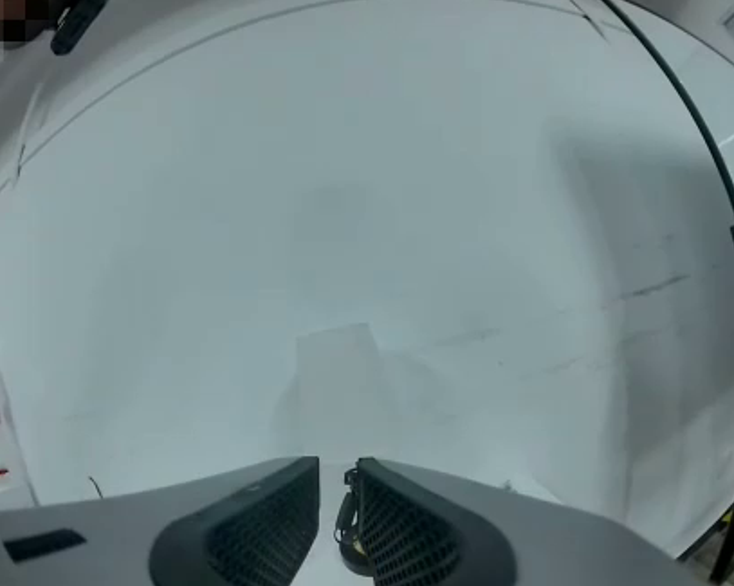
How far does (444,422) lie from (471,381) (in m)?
0.096

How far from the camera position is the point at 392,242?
54.6cm

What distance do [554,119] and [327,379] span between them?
0.868m

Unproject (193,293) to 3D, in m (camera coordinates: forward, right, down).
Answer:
(0.526, -0.374, -0.007)

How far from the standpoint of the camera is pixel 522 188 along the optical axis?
57.5cm

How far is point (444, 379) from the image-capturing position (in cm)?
49.5

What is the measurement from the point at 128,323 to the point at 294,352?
0.432 metres

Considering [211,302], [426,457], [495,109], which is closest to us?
[426,457]

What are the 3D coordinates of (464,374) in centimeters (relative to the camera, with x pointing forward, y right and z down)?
(49.8, 19.0, 15.3)

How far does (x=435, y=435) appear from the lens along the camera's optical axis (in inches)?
18.64

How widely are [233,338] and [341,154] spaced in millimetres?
463

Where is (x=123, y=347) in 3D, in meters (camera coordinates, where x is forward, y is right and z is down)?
(0.501, -0.583, 0.116)

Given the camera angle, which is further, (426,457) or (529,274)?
(529,274)

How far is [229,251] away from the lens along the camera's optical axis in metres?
0.543

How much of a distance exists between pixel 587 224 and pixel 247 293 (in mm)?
788

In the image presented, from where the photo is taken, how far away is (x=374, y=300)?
1.718 ft

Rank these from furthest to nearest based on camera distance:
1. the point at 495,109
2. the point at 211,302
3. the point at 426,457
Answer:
the point at 495,109 > the point at 211,302 > the point at 426,457

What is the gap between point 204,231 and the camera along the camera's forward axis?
0.552 m

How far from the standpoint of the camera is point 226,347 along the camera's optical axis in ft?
1.654

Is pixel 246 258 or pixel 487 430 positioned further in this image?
pixel 246 258

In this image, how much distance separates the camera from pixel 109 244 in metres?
0.552

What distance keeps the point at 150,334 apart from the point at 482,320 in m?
0.721
